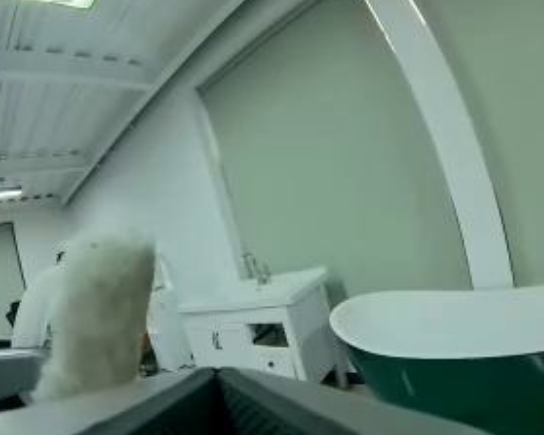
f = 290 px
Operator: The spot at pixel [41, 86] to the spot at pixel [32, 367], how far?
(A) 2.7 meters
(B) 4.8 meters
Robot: (A)
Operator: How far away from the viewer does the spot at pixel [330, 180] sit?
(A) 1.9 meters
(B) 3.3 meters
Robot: (A)
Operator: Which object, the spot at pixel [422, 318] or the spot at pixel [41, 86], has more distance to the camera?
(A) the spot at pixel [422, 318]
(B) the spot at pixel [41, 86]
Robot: (B)
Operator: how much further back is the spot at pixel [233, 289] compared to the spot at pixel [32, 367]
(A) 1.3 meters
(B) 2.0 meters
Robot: (B)
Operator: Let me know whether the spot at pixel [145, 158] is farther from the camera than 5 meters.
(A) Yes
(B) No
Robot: (B)
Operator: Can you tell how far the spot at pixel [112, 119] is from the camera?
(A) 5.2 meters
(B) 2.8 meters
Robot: (B)
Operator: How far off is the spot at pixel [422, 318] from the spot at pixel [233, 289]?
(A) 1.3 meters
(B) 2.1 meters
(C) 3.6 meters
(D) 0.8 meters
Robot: (A)
